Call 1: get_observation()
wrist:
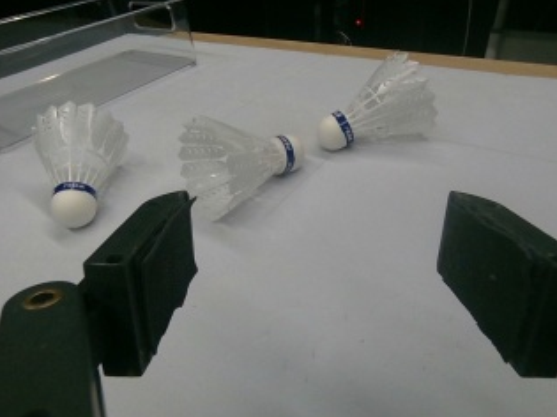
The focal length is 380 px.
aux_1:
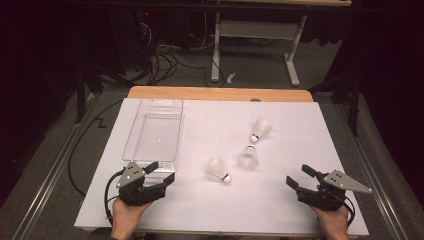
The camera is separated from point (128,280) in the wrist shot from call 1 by 6.9 centimeters.
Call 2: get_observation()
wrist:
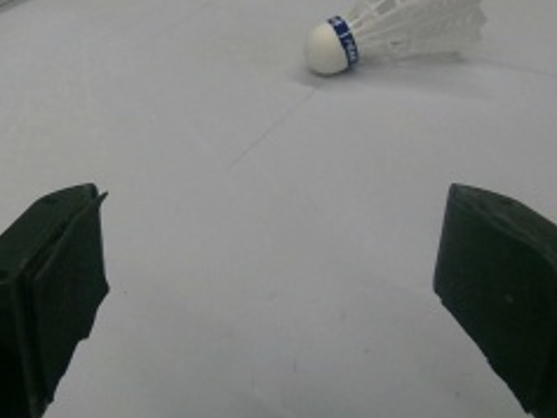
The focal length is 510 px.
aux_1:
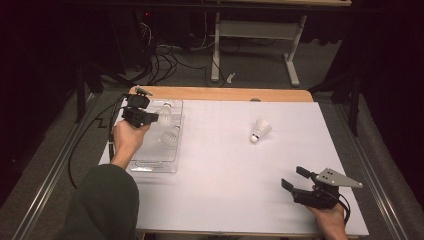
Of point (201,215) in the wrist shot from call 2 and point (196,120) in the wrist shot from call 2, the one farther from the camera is point (196,120) in the wrist shot from call 2.
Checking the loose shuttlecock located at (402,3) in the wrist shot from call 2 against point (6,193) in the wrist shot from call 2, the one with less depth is point (6,193) in the wrist shot from call 2.
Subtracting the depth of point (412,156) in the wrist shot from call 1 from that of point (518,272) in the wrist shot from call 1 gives -19.6 centimeters.
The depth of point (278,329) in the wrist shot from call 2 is 15.9 centimeters.
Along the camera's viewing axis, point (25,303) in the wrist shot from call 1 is 6.6 centimeters out.
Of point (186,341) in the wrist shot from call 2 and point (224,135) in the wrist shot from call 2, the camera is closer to point (186,341) in the wrist shot from call 2.
